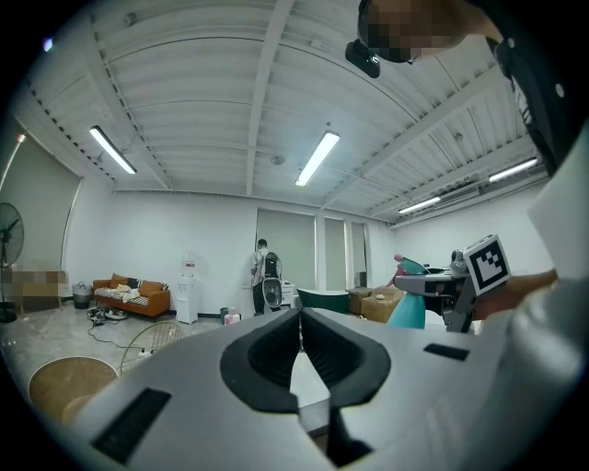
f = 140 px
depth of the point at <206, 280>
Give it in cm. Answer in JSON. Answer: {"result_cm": 246.0}
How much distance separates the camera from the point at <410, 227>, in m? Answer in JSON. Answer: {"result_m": 3.896}
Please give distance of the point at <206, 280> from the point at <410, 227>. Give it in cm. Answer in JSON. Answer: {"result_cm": 597.7}
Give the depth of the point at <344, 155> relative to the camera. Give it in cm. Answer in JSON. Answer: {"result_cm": 197.4}
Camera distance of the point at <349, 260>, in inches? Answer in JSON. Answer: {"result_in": 145.8}
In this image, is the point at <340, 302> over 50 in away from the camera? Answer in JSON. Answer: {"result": true}
